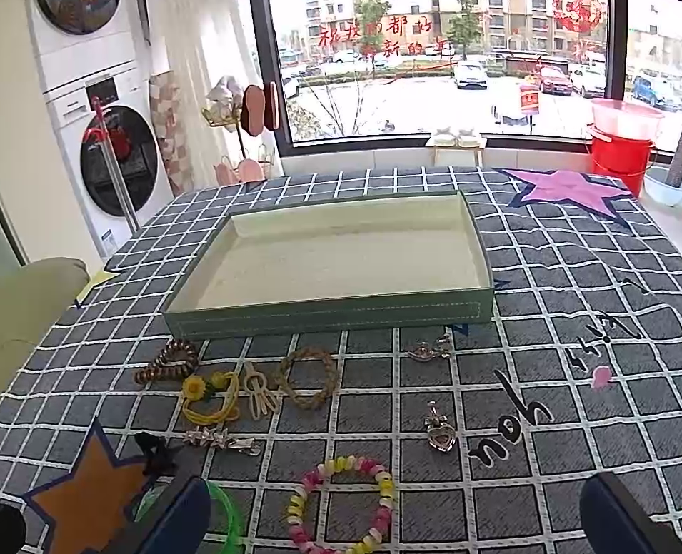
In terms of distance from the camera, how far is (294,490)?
0.244m

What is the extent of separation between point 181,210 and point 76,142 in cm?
114.1

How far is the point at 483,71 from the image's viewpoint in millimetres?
1947

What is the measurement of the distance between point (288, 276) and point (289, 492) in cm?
24.5

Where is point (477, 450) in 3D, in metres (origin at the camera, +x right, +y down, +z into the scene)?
(0.084, 0.107, 0.247)

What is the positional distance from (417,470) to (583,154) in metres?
2.199

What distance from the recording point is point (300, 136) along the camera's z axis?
2.346 meters

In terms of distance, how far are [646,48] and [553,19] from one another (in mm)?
498

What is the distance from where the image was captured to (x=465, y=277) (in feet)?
1.334

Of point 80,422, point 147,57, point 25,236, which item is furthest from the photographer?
point 147,57

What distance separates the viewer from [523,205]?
0.527 metres

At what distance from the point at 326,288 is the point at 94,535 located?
296 mm

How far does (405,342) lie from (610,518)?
271mm

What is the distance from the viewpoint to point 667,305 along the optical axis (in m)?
0.315

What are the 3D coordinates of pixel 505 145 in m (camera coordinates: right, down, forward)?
(0.798, -0.686, 2.041)

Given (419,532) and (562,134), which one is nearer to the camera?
(419,532)

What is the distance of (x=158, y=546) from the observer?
7.2 cm

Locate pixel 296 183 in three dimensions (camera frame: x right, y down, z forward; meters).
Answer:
(-0.073, -0.151, 0.697)

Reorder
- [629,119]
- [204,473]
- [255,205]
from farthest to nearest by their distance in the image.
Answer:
[629,119] > [255,205] > [204,473]

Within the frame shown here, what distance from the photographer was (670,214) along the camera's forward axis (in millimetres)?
1624

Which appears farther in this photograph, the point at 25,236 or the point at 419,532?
the point at 25,236

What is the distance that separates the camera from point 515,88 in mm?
1948

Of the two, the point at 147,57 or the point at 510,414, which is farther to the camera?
the point at 147,57
